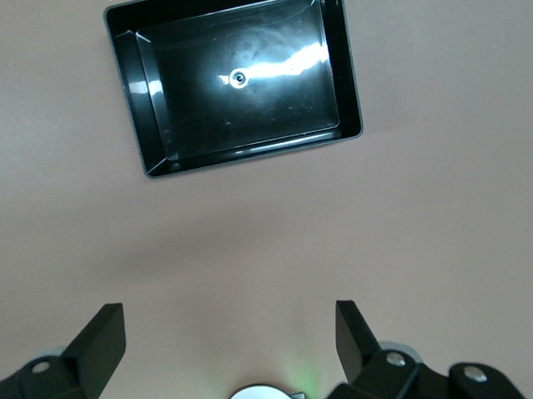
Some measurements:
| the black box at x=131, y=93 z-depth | 20.9 inches |
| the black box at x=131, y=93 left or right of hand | left |
